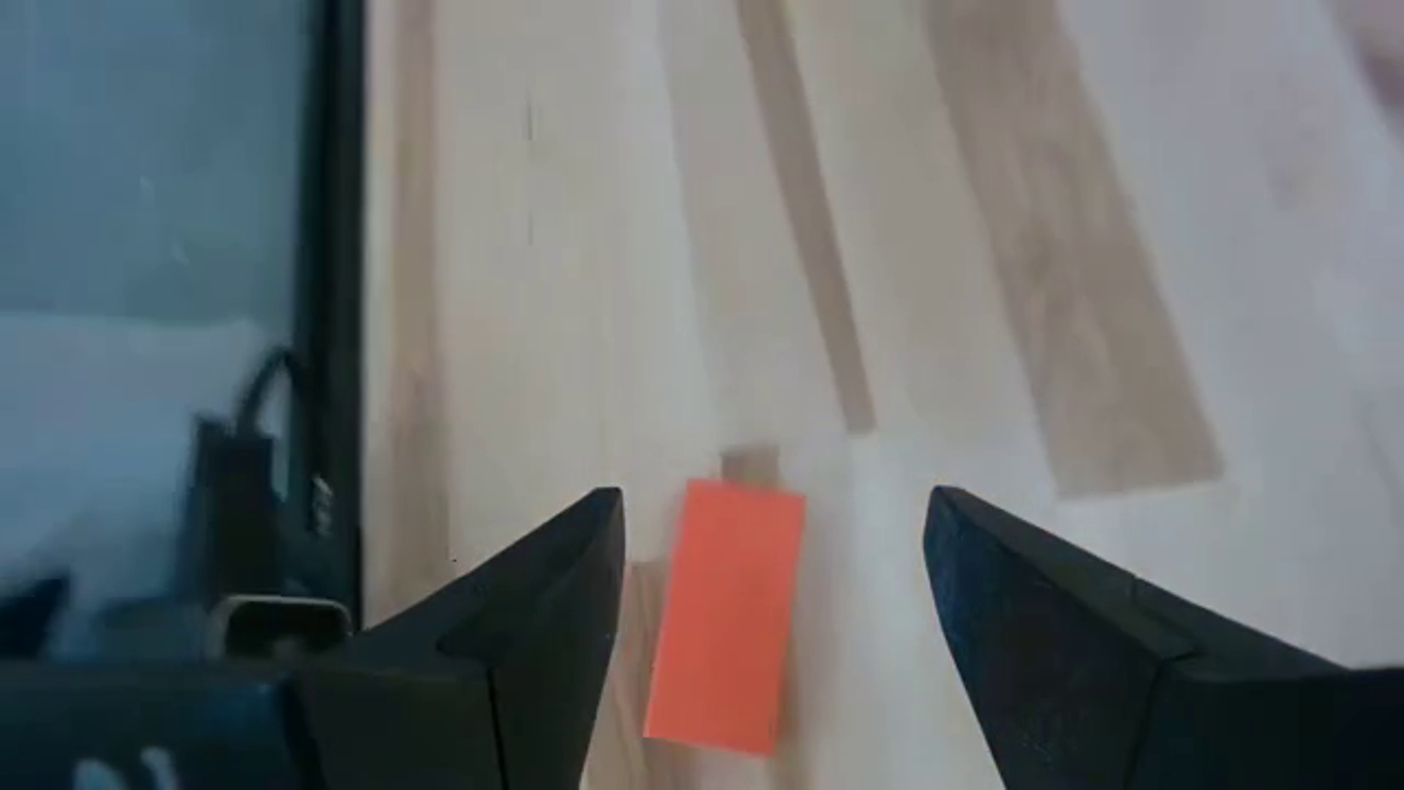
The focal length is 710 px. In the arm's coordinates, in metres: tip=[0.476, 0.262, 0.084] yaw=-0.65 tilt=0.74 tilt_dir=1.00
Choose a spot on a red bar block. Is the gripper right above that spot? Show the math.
Red bar block: at (725, 615)
Where the gripper would land: (775, 577)
Offset right in the picture: about -0.011 m
Offset up in the picture: about -0.008 m
Picture right, in the arm's axes = (cos(yaw), sin(yaw)) = (cos(-0.65), sin(-0.65)) = (0.796, -0.605)
Picture up, in the arm's axes = (-sin(yaw), cos(yaw)) = (0.605, 0.796)
Move = offset right * picture right + offset up * picture up = -0.011 * (0.796, -0.605) + (-0.008) * (0.605, 0.796) = (-0.014, 0.000) m
Goal = tip + move = (0.476, 0.262) + (-0.014, 0.000) = (0.462, 0.262) m
Length of the move = sqrt((-0.014)^2 + 0.000^2) = 0.014 m
Lined up (within 0.02 m)? 0.014 < 0.02, so yes
